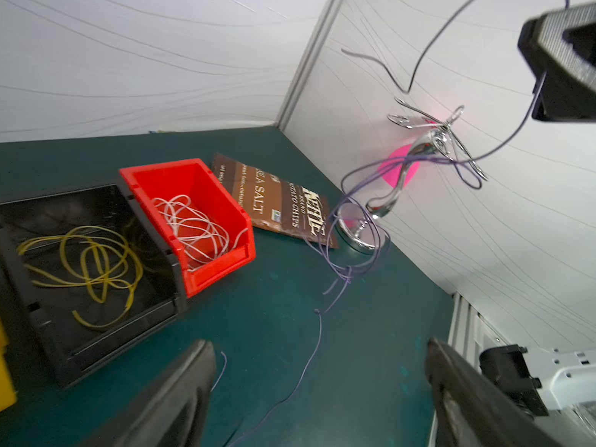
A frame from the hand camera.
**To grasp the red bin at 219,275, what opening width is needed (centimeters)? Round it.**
12 cm

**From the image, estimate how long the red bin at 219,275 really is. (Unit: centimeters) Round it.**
19 cm

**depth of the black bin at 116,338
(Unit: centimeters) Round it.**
26 cm

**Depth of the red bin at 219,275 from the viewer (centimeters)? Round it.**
36 cm

